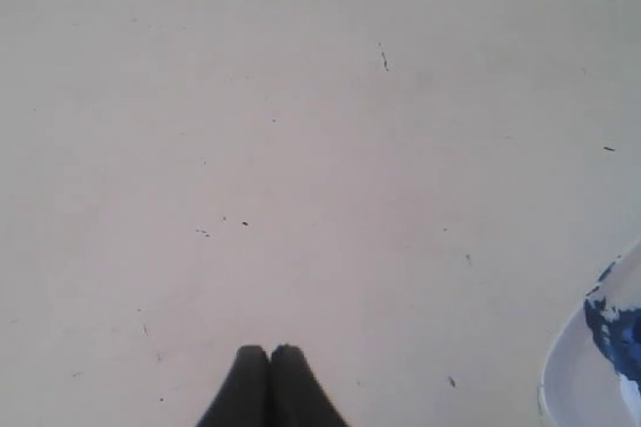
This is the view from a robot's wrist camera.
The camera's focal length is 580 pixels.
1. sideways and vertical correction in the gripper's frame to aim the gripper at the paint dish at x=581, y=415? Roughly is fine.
0.12 m to the right, then 0.07 m down
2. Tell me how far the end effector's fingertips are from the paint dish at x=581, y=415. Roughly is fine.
approx. 0.17 m
